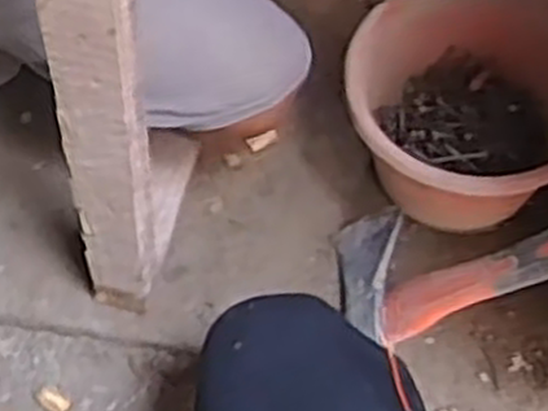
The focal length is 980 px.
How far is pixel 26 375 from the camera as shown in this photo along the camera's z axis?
923mm

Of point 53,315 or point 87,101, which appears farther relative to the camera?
point 53,315

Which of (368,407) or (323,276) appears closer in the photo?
(368,407)

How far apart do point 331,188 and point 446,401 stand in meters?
0.248

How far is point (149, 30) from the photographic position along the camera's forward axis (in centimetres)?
80.7

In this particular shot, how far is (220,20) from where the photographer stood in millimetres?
807

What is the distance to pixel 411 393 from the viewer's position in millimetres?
703

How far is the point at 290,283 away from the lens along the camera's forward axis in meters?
0.968

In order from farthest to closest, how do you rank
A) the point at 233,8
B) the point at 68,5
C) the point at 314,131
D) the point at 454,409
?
the point at 314,131
the point at 454,409
the point at 233,8
the point at 68,5

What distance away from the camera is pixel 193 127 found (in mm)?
831

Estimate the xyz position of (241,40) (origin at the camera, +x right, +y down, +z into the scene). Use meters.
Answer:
(-0.027, -0.135, 0.812)

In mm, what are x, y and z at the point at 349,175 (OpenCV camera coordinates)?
(78, -31, 1022)

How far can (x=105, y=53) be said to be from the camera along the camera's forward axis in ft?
2.045

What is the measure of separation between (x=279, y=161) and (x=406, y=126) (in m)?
0.139

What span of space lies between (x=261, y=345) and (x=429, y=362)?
0.293 meters

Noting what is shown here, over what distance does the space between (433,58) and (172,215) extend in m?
0.309

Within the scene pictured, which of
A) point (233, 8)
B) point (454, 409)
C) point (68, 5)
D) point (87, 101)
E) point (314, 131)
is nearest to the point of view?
point (68, 5)

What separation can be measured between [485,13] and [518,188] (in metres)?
0.195

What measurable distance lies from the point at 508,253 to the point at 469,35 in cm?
28.3

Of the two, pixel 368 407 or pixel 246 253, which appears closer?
pixel 368 407

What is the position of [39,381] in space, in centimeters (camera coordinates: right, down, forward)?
(-22.0, 16.6, 92.0)

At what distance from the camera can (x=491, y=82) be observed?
981mm

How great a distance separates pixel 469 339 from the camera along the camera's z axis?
94.3cm
